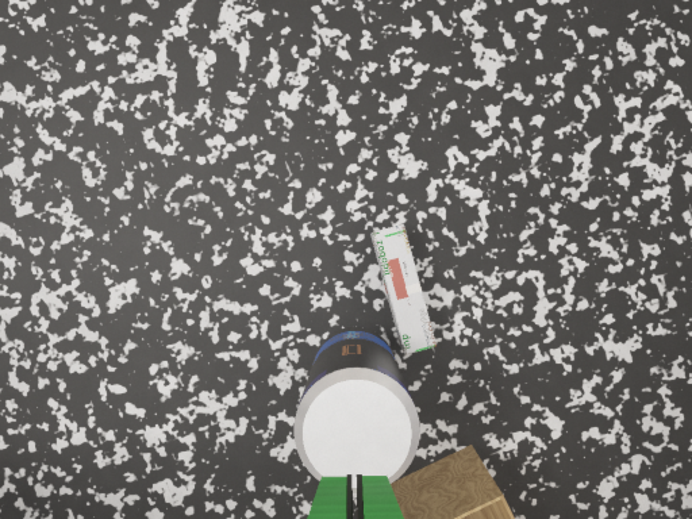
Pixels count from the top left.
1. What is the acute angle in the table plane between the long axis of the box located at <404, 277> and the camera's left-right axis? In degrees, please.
75
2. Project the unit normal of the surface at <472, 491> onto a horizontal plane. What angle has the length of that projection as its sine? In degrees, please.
90
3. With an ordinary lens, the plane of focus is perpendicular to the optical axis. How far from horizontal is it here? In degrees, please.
1
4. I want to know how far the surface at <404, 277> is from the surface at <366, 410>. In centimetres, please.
12
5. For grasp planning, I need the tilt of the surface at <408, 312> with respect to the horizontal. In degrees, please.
0
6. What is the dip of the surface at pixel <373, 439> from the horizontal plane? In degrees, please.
0
